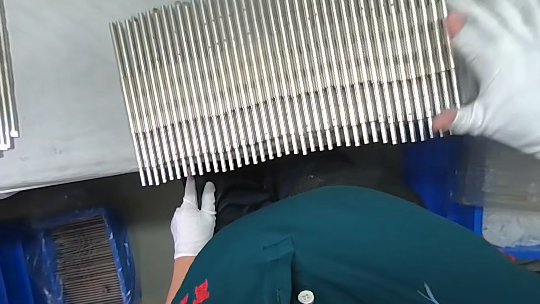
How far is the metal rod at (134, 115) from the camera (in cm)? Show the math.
Endpoints: (119, 20), (151, 184)
Physical span ≈ 21.6 cm
Span in pixels = √((151 - 119)² + (184 - 20)²) = 167 px
Focal length ≈ 300 px
Depth = focal length · physical span / span in pixels = 300 · 21.6 / 167 = 38.8 cm
